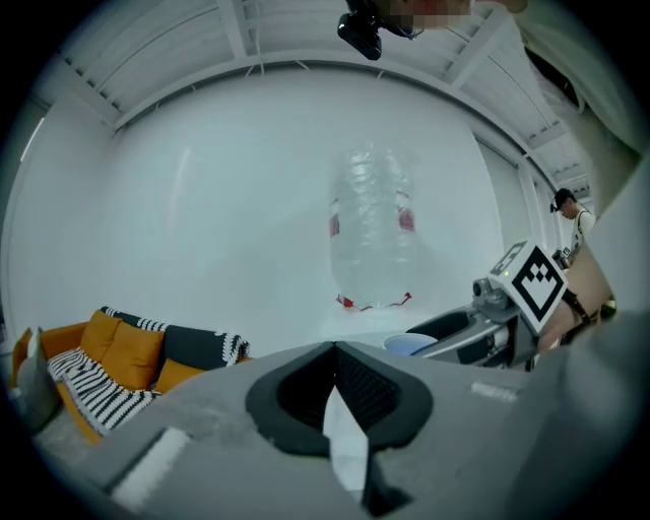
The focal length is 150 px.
- the spot at column 435, row 248–the spot at column 304, row 171 distance (millimetres): 878
- 3D distance between the spot at column 460, row 242 and the spot at column 202, row 154 (millimetres): 1803
- farther one between the spot at column 298, row 236 and the spot at column 460, row 242: spot at column 460, row 242
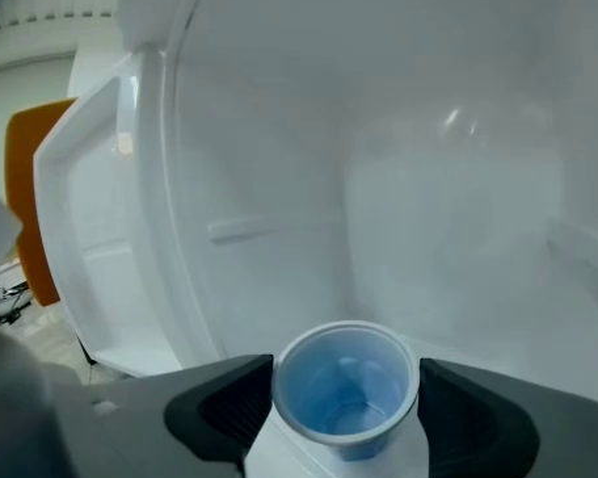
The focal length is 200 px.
- the spot at column 460, row 145–the spot at column 186, row 233 distance (millimetres): 632
- 3D distance between the spot at column 513, row 168 and the spot at column 481, row 307 (millimetres): 317
- farther one between the spot at column 460, row 145 and the spot at column 186, row 233: spot at column 186, row 233
